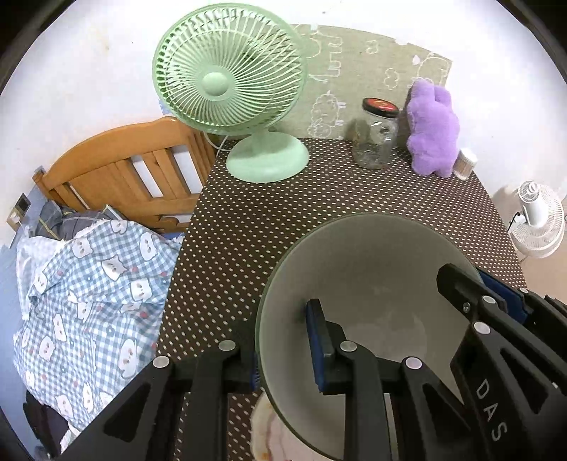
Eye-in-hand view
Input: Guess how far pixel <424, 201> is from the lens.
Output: 35.8 centimetres
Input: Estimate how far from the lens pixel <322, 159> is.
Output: 42.5 centimetres
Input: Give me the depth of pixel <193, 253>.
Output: 31.3 centimetres
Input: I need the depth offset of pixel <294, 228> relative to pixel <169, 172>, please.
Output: -20.2 centimetres
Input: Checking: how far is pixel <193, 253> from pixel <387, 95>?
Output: 50.9 centimetres
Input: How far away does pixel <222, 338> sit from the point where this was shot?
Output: 24.5 centimetres
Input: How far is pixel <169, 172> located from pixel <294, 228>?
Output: 44.2 centimetres
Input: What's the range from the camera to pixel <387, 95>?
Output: 35.8 centimetres
